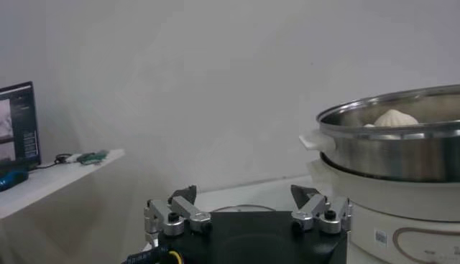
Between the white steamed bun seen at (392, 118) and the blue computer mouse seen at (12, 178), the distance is 768 millimeters.
